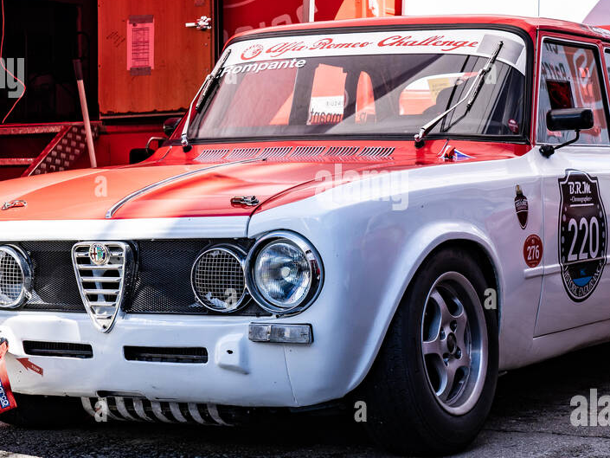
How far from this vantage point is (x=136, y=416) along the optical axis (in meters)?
4.05

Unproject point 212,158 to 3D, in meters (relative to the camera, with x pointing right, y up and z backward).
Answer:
(-0.37, 0.28, -4.94)

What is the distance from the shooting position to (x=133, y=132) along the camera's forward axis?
9.48 metres

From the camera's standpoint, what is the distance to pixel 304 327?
3661 millimetres

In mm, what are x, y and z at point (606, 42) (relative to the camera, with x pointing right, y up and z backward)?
(1393, 861, -5648)

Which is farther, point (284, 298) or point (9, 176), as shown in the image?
point (9, 176)

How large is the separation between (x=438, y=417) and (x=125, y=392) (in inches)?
39.6

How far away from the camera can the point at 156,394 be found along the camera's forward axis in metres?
3.85

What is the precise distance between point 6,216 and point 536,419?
216 cm

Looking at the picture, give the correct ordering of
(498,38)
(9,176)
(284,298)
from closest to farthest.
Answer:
(284,298), (498,38), (9,176)

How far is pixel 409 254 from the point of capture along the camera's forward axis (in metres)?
3.87

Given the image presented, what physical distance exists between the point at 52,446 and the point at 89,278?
32.1 inches

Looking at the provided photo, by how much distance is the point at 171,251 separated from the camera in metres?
3.88

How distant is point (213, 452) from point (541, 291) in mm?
1358

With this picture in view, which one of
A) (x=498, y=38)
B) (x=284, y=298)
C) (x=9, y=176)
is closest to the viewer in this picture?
(x=284, y=298)

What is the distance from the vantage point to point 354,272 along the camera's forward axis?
12.1 ft

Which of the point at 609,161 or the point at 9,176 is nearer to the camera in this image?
the point at 609,161

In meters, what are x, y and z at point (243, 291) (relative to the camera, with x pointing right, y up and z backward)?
(-0.19, -0.19, -3.77)

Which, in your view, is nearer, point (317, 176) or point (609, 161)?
point (317, 176)

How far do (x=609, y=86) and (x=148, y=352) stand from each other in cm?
274

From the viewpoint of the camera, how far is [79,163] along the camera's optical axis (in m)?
9.30

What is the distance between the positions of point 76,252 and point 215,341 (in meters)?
0.59

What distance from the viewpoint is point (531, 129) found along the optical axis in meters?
4.77
